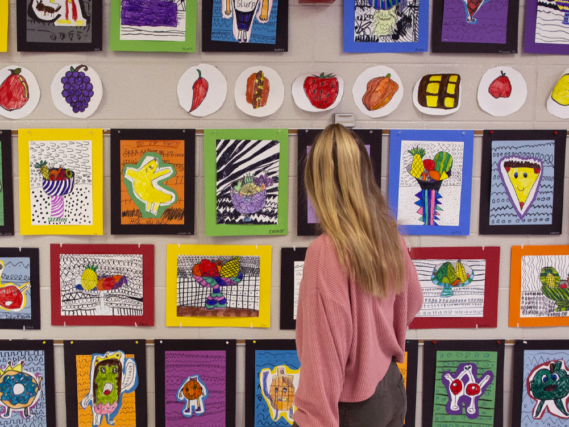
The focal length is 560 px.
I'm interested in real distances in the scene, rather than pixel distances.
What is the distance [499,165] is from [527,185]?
0.12 metres

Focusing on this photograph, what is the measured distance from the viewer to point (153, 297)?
1.98 meters

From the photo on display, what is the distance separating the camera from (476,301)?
86.5 inches

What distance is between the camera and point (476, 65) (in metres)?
2.10

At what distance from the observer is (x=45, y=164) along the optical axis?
184 cm

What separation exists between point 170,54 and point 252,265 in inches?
31.6

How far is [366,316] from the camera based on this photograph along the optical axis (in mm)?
1431

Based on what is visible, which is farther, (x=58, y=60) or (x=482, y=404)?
(x=482, y=404)

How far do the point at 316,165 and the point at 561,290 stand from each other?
50.7 inches

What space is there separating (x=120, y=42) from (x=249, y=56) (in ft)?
1.48

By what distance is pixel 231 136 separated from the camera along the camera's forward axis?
1942mm

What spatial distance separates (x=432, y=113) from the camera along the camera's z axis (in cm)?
207

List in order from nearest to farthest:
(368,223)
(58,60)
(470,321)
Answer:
(368,223)
(58,60)
(470,321)

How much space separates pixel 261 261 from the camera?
2.03 m

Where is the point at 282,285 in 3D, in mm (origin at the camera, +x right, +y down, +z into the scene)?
(-17, 258, 2049)

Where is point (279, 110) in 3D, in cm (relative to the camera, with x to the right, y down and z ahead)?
(-3, -36, 197)

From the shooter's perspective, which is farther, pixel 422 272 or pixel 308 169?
pixel 422 272

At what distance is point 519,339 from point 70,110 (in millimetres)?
1838

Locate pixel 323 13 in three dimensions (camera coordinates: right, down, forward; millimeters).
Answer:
(126, -700, 1986)

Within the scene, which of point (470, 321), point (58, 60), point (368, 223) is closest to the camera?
point (368, 223)

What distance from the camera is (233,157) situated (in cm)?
195

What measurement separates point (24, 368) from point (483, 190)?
1.78 meters

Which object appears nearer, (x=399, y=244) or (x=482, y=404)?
(x=399, y=244)
